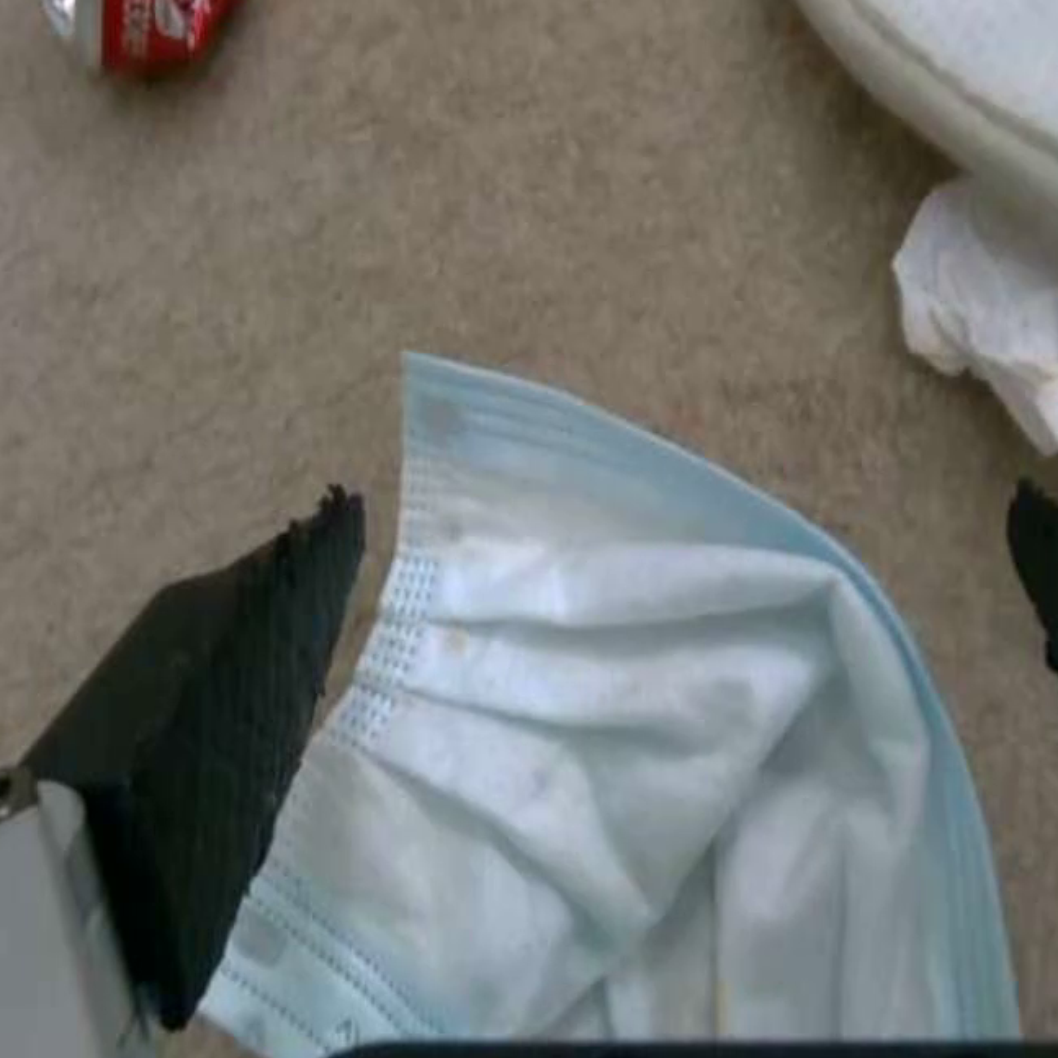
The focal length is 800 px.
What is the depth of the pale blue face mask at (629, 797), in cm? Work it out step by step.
True span ~ 10.4 cm
Opposite edges: (339, 706), (1000, 915)
Apparent span = sqrt((1000 - 339)**2 + (915 - 706)**2) = 693 px
Distance from the camera = focal length * true span / apparent span = 800 * 10.4 / 693 = 12.0 cm
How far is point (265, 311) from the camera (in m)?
0.178
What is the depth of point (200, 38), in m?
0.201
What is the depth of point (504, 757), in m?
0.124
